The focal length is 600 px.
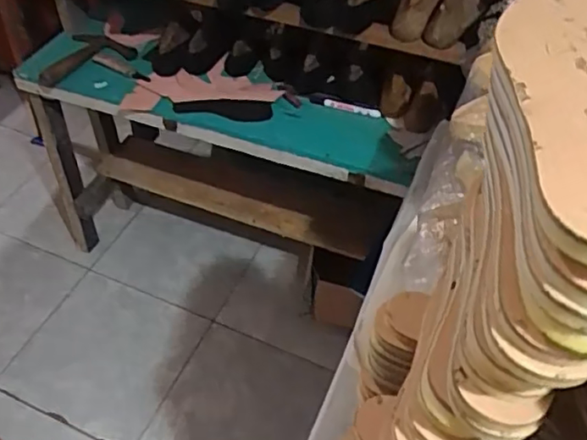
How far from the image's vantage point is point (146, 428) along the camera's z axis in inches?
57.78

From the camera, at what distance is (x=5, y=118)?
2.332m

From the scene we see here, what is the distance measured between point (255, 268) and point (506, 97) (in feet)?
4.995

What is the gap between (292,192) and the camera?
166.2 cm

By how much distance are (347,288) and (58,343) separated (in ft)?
2.616

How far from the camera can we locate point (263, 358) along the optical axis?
156.7cm

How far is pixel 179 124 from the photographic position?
129.0 centimetres

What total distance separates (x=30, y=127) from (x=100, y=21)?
0.895 m

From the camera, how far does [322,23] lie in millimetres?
1124

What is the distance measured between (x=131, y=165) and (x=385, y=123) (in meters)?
0.827

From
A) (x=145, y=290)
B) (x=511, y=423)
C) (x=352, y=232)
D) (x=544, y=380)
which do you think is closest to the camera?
(x=544, y=380)

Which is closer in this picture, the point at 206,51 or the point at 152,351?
the point at 206,51

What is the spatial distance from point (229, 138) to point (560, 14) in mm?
943

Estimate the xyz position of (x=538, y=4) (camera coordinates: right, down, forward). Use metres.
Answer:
(0.145, -0.128, 0.366)

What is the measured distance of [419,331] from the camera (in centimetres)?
50.0

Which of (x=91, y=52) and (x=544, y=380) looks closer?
(x=544, y=380)

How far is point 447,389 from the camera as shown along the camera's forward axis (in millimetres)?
326

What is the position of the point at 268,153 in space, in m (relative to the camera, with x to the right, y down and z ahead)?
(-0.053, -0.137, 1.241)

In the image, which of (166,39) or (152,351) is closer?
(166,39)

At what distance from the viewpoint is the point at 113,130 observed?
182.7cm

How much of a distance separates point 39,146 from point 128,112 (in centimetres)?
101.5

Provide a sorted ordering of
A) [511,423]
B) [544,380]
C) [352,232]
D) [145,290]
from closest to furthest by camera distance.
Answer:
[544,380] → [511,423] → [352,232] → [145,290]

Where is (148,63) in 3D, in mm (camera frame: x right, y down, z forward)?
(-336, -363, 1386)
